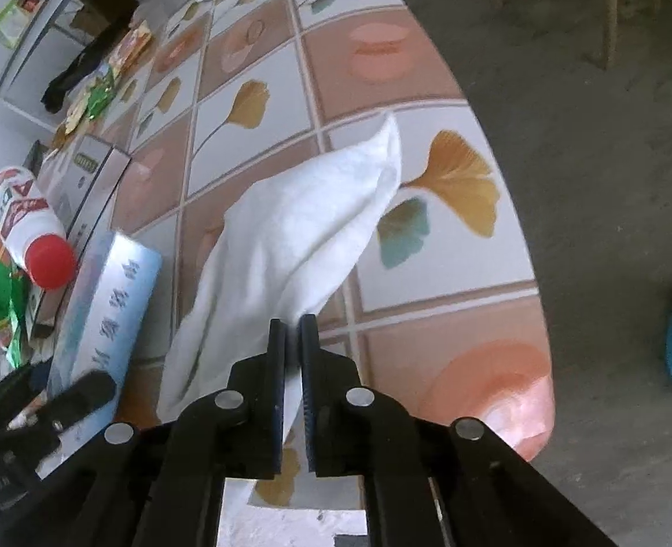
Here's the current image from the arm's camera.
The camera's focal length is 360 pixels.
the spot at pixel (x=327, y=137) z distance from camera: 16.1 centimetres
camera range to the white cloth located at (x=292, y=232): 12.6 centimetres
the spot at pixel (x=456, y=412) or the spot at pixel (x=150, y=274) nearer camera: the spot at pixel (x=456, y=412)
distance camera to the spot at pixel (x=25, y=196): 21.0 centimetres
real distance the spot at pixel (x=327, y=137) to the white cloth located at (x=292, y=232): 6.2 centimetres
nearest pick (the spot at pixel (x=28, y=452), the spot at pixel (x=10, y=144)): the spot at pixel (x=28, y=452)
the spot at pixel (x=10, y=144) distance from the spot at pixel (x=28, y=452): 210.7 centimetres
